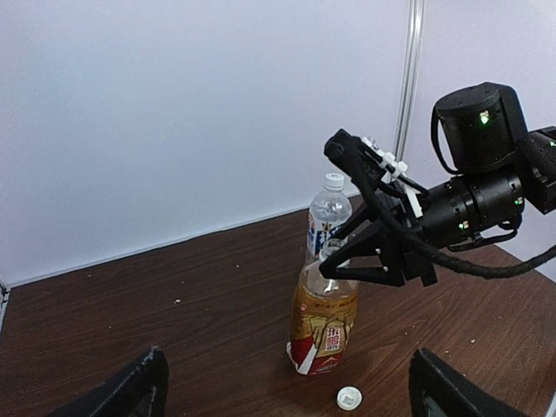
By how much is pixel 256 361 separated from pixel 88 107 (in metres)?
0.513

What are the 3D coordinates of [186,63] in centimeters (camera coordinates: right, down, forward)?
(-19.0, -29.5, 48.8)

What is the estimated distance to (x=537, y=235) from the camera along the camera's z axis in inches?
21.89

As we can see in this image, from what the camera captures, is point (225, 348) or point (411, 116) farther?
point (411, 116)

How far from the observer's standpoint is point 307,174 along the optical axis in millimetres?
760

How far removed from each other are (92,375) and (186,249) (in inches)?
12.86

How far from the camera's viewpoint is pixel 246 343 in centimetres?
39.7

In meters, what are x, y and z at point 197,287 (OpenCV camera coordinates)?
(-0.156, 0.126, 0.494)

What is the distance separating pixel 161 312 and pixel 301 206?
47.2 cm

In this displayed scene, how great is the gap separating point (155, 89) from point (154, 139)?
98 millimetres

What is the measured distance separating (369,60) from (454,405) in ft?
2.731

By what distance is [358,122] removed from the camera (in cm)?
78.1

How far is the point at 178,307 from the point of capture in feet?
1.464

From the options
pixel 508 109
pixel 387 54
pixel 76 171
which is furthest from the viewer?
pixel 387 54

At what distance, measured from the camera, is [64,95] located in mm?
388

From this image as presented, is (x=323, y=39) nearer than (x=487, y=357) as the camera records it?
No

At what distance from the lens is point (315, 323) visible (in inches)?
11.79

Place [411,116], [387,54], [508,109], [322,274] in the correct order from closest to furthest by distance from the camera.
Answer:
[508,109], [322,274], [387,54], [411,116]

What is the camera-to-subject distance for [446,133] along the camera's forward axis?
20.9 cm

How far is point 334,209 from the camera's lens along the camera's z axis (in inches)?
17.87

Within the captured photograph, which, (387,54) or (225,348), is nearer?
(225,348)

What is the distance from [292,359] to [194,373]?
5.37 inches

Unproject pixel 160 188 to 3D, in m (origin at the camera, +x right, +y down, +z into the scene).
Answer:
(-0.259, -0.060, 0.566)
